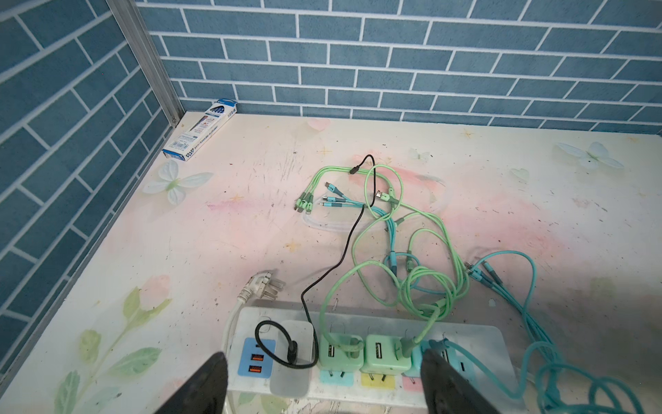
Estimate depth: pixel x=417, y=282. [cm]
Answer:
31.6 centimetres
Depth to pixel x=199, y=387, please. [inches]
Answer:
2.9 inches
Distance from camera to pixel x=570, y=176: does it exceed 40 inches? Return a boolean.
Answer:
false
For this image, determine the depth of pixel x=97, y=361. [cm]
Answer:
26.8 centimetres
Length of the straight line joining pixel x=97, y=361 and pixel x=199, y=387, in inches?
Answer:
12.3 inches
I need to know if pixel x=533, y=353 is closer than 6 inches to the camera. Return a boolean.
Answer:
false
